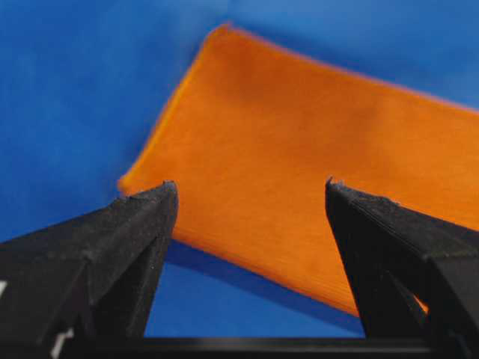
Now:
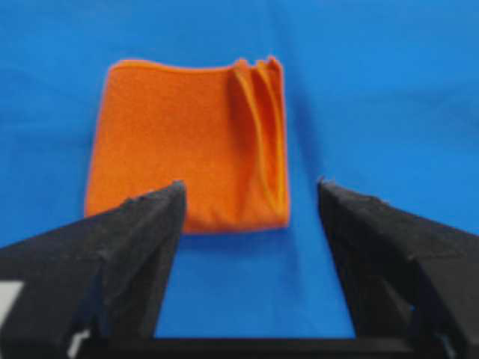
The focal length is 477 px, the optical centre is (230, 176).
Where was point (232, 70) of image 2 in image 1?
out of view
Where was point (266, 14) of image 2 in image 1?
out of view
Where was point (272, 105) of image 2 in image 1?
out of view
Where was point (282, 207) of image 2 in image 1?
out of view
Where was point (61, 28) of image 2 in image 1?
[342, 24]
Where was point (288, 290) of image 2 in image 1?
out of view
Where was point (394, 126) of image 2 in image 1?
out of view
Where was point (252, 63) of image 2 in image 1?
out of view
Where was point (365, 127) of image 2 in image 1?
out of view
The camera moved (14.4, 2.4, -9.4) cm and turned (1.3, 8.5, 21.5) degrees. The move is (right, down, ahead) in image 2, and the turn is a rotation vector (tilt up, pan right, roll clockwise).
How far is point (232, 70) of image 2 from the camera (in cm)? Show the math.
Match in image 1: out of view, so can't triangulate
Depth ≈ 38.8 cm
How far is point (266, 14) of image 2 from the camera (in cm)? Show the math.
Match in image 1: out of view, so can't triangulate
Depth ≈ 44.5 cm
